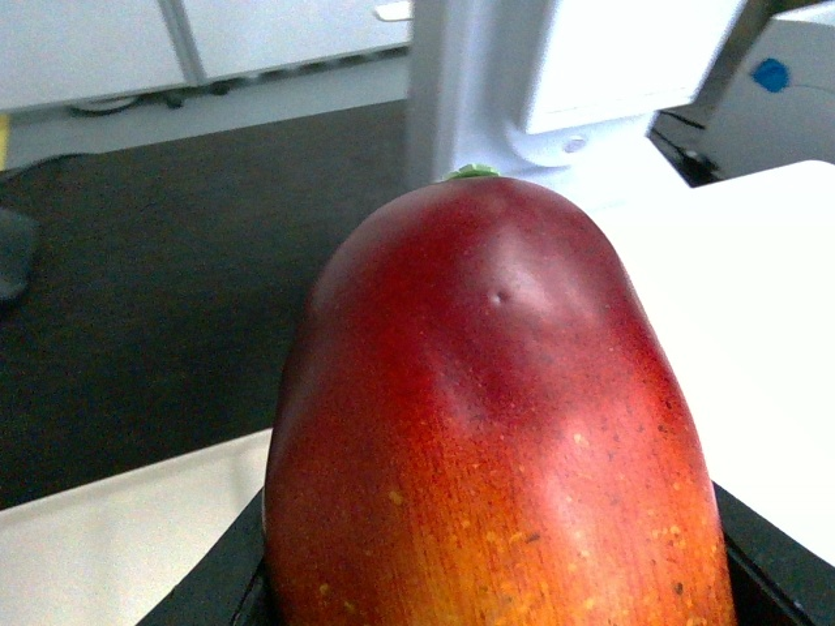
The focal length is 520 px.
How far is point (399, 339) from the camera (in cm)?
6.5
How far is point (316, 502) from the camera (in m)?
0.063
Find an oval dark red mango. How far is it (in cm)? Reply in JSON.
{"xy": [488, 462], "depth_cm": 5.9}
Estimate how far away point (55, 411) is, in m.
0.329
